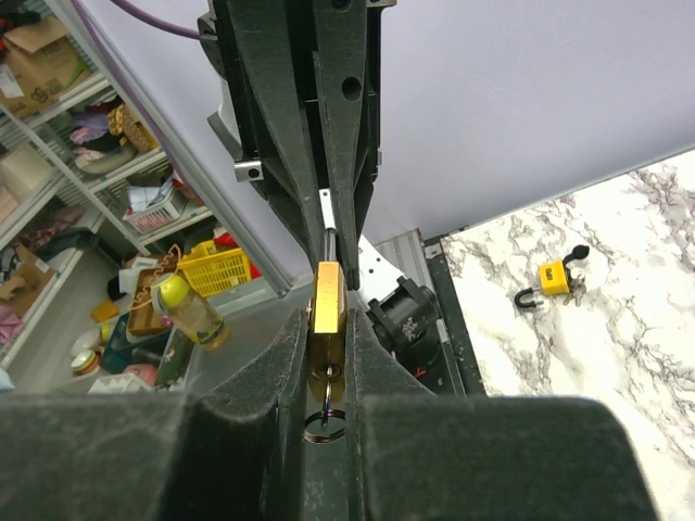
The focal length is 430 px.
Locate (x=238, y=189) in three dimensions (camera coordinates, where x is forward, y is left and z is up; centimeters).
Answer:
(74.9, 19.7, 12.9)

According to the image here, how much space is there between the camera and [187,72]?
2.033ft

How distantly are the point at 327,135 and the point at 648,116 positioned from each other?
2.506ft

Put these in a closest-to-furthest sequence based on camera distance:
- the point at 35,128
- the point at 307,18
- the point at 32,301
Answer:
the point at 307,18 < the point at 32,301 < the point at 35,128

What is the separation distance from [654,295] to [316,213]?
558 mm

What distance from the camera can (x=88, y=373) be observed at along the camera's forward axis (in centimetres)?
209.0

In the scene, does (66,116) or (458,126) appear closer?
(458,126)

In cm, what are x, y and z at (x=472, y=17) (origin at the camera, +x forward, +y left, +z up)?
(60.5, -17.5, 35.1)

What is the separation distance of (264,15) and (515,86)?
2.023ft

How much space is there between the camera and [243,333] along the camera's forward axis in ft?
2.774

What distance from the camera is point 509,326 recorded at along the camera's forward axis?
0.607 meters

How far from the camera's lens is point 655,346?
0.503 meters

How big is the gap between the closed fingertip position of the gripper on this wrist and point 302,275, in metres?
0.749

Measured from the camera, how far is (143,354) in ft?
6.606

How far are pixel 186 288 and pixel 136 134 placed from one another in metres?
1.597

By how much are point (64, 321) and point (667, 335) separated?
279.2cm

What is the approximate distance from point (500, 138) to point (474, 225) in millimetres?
160

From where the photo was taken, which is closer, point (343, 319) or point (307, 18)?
point (343, 319)

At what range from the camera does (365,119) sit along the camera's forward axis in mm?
201

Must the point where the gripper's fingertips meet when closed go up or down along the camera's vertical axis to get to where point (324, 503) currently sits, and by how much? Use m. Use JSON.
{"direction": "down", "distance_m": 0.286}

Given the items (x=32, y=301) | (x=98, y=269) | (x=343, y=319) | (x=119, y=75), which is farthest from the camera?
(x=98, y=269)

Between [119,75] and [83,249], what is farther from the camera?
[83,249]

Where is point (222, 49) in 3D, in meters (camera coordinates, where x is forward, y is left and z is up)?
(0.179, 0.054, 0.090)

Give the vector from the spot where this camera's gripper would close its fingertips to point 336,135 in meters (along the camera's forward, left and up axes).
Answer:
(0.022, 0.000, 0.071)

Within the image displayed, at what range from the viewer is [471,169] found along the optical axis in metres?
0.764

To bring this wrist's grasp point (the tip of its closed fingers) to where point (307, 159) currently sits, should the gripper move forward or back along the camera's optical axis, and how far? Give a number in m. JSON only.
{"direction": "forward", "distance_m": 0.023}

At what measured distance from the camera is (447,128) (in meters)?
0.712
